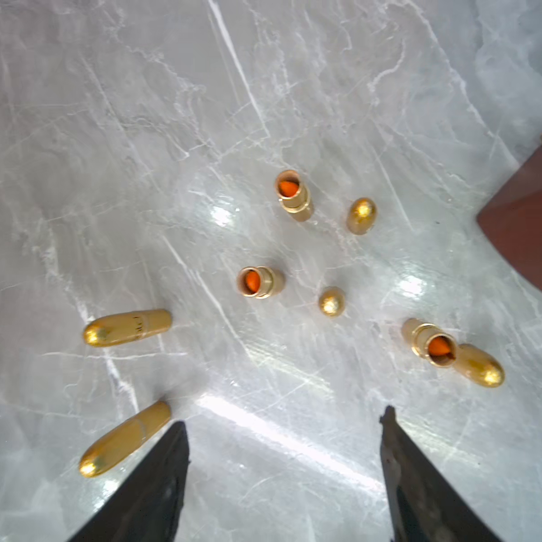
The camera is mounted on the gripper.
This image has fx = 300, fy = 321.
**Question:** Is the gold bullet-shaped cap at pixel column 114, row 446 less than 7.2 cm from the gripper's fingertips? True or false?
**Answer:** false

